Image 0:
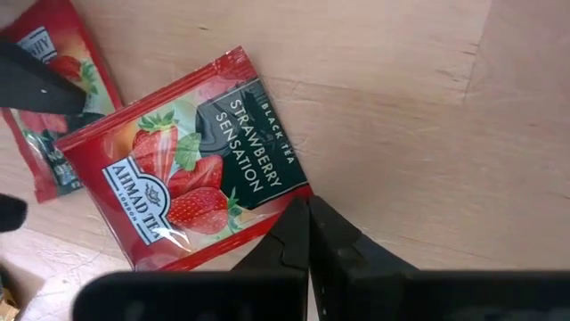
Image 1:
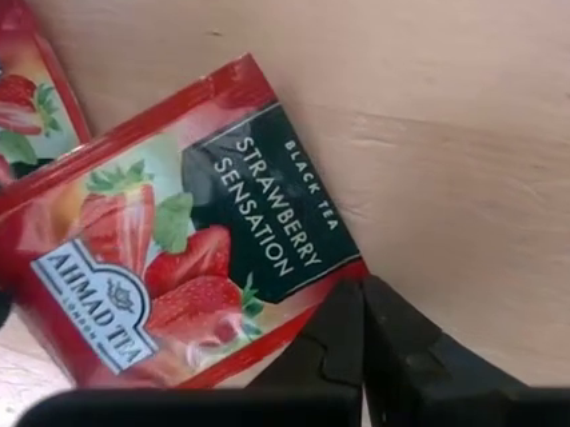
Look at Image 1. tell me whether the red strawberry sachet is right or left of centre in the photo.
left
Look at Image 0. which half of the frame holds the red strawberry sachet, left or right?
left
